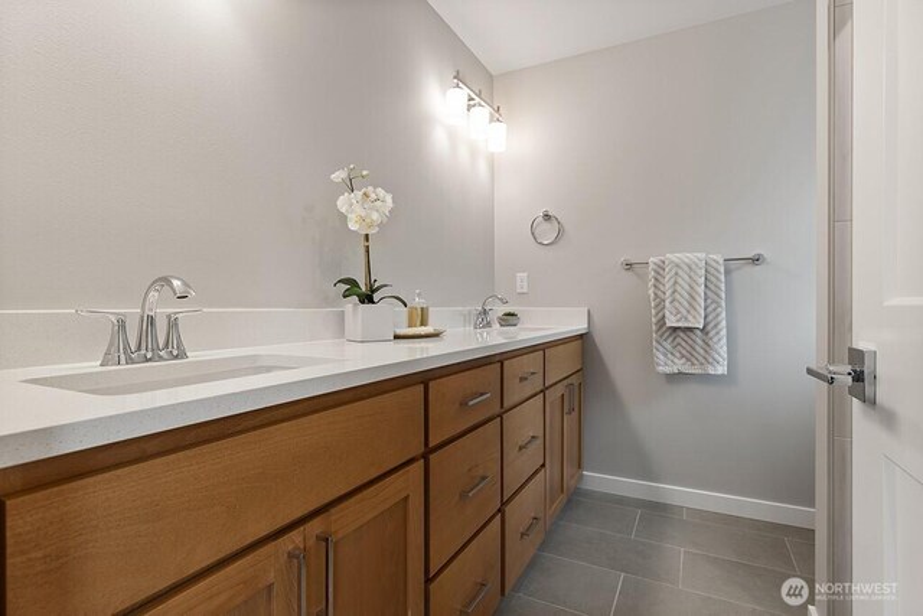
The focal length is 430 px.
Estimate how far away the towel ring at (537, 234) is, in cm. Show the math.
Edges: (546, 209), (546, 247)
Physical span ≈ 20.8 cm
Span in pixels = 247 - 209 = 38 px
Distance = focal length · physical span / span in pixels = 430 · 20.8 / 38 = 235.4 cm
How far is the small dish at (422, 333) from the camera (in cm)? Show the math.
Edges: (393, 335), (445, 331)
Physical span ≈ 18.2 cm
Span in pixels = √((445 - 393)² + (335 - 331)²) = 52 px
Distance = focal length · physical span / span in pixels = 430 · 18.2 / 52 = 150.5 cm
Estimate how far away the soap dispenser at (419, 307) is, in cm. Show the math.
Edges: (418, 290), (417, 327)
Physical span ≈ 14.4 cm
Span in pixels = √((418 - 417)² + (327 - 290)²) = 37 px
Distance = focal length · physical span / span in pixels = 430 · 14.4 / 37 = 167.4 cm
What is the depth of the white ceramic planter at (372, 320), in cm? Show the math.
Edges: (343, 322), (394, 323)
Physical span ≈ 15.5 cm
Span in pixels = √((394 - 343)² + (323 - 322)²) = 51 px
Distance = focal length · physical span / span in pixels = 430 · 15.5 / 51 = 130.7 cm
